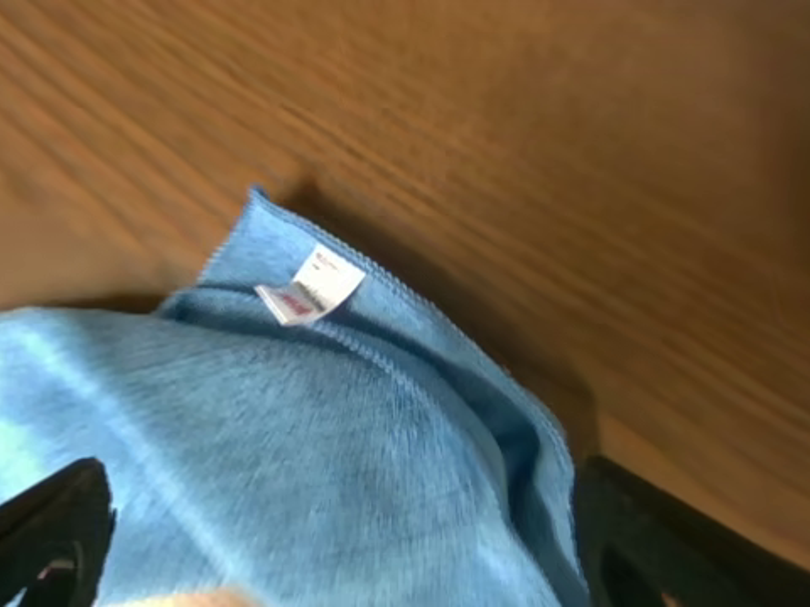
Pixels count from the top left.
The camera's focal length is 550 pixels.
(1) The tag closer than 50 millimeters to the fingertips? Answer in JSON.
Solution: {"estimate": false}
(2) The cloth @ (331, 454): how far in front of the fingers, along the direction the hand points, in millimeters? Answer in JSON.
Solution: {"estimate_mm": 79}
